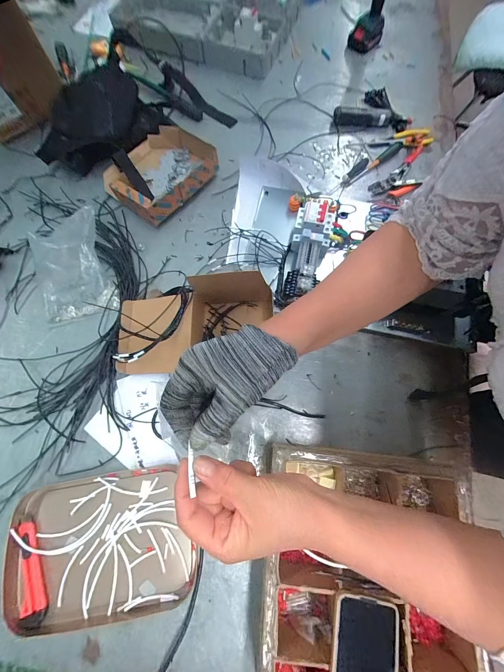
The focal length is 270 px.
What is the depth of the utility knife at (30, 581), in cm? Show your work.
Opposite edges: (31, 520), (34, 629)
Actual size parallel to the image plane ~ 17.8 cm
Size in pixels = sqrt((34 - 31)**2 + (629 - 520)**2) = 109 px
Distance = focal length * actual size / size in pixels = 270 * 17.8 / 109 = 44.1 cm
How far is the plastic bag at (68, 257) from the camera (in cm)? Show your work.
Opposite edges: (84, 205), (113, 309)
Actual size parallel to the image plane ~ 23.1 cm
Size in pixels = sqrt((113 - 84)**2 + (309 - 205)**2) = 108 px
Distance = focal length * actual size / size in pixels = 270 * 23.1 / 108 = 57.8 cm
